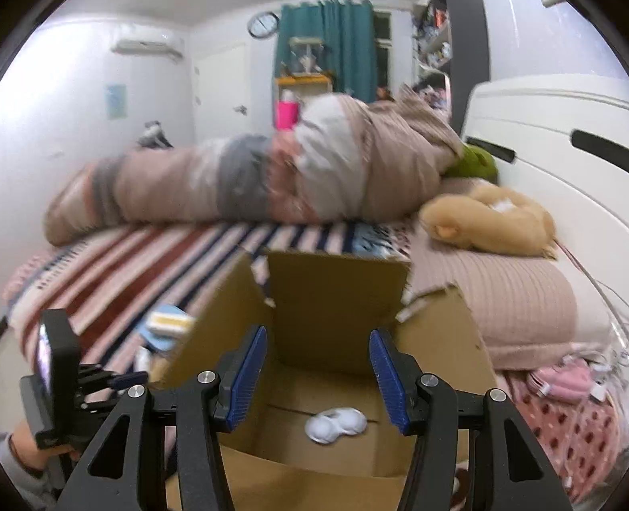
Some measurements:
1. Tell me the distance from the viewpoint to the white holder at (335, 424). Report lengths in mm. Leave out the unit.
218
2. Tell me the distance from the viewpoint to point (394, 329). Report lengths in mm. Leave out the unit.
226
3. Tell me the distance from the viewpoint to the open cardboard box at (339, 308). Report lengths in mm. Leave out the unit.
233
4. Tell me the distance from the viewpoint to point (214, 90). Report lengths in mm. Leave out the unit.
2601
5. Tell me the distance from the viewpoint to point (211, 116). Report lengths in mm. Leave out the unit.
2813
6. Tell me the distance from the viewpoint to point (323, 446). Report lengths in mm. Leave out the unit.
207
